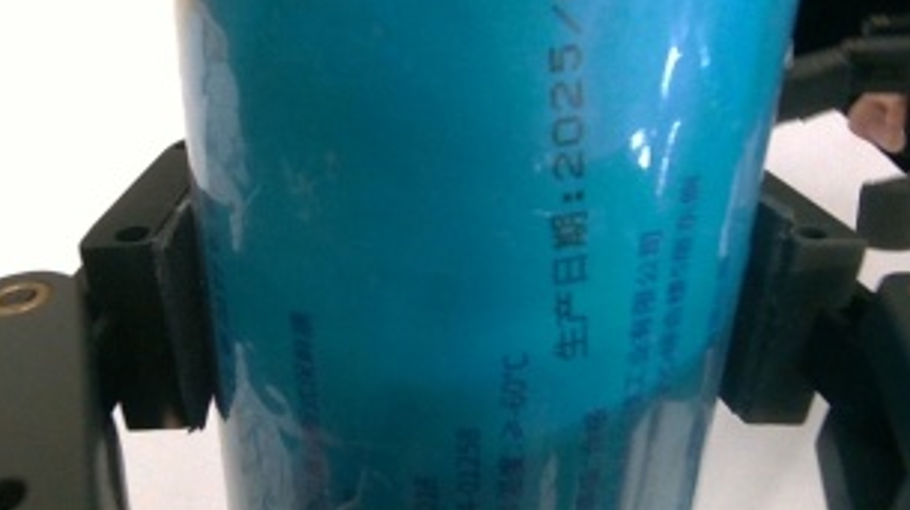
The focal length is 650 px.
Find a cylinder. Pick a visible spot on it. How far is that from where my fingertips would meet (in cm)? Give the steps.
Where the fingertips would meet: at (437, 204), depth: about 10.8 cm
Cylinder: at (478, 234), depth: about 6.2 cm
Forward = object depth - fingertip depth = 6.2 - 10.8 = -4.6 cm
Right of the fingertips: about 0.2 cm
Down from the fingertips: about 0.5 cm
Straight-line distance = sqrt(forward^2 + right^2 + down^2) = sqrt((-4.6)^2 + 0.2^2 + 0.5^2) = 4.6 cm
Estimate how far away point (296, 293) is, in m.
0.068
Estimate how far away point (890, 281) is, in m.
0.077
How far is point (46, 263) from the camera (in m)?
0.258
